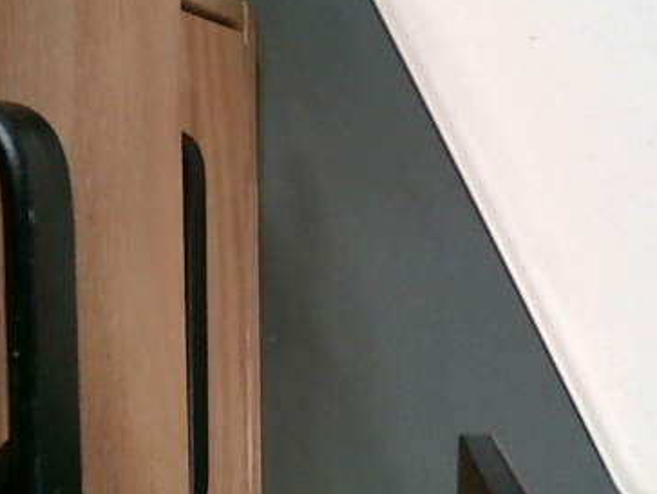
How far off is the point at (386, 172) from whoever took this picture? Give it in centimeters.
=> 38.7 cm
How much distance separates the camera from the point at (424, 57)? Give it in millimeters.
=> 370 mm
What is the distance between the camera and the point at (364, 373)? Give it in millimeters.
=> 405 mm
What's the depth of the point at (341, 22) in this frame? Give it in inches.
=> 15.2 in
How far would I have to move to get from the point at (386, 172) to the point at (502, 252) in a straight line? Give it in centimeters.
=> 7.5 cm
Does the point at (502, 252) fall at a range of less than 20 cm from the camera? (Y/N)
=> N
